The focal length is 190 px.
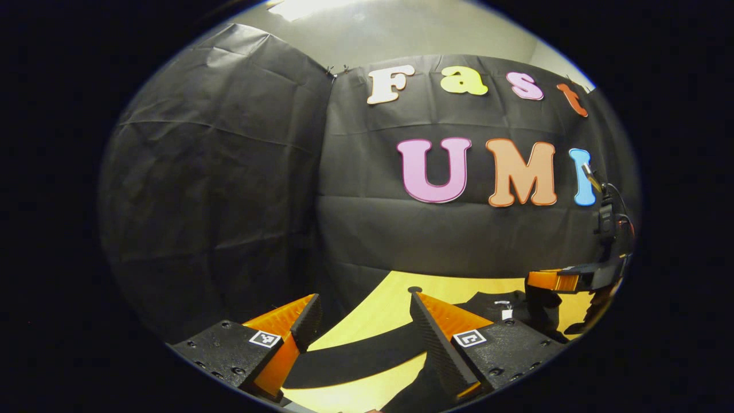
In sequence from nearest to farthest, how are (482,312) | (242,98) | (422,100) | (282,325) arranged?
(282,325) → (482,312) → (242,98) → (422,100)

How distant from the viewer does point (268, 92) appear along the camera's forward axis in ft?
1.676

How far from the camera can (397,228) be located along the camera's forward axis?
2.587 ft

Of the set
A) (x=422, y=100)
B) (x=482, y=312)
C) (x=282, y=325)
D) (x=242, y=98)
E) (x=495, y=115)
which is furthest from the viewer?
(x=422, y=100)

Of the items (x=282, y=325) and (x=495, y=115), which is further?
(x=495, y=115)

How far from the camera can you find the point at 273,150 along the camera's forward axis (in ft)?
1.980

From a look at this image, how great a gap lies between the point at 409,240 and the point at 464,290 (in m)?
0.342

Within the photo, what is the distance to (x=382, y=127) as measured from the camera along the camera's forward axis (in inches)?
32.57

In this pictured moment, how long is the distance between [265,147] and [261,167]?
9.3 cm

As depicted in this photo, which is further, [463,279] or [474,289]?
[463,279]

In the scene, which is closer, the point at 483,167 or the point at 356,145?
the point at 483,167

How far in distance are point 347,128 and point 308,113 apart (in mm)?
238

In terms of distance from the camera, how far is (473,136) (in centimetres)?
62.7

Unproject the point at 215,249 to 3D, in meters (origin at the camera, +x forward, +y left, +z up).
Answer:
(0.368, 0.428, -0.133)

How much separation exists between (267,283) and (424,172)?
0.807 metres

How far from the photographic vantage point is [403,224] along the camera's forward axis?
77.5cm

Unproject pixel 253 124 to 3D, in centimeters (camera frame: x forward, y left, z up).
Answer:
(49.1, 40.6, 34.0)

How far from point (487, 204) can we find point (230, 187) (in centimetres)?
91.6

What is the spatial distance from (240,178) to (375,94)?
33.57 inches

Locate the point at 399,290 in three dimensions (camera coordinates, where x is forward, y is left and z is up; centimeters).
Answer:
(58.2, -11.7, -33.3)

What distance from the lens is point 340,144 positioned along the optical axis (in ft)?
3.029

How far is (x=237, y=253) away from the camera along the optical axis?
0.438 meters

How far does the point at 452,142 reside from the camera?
668 millimetres
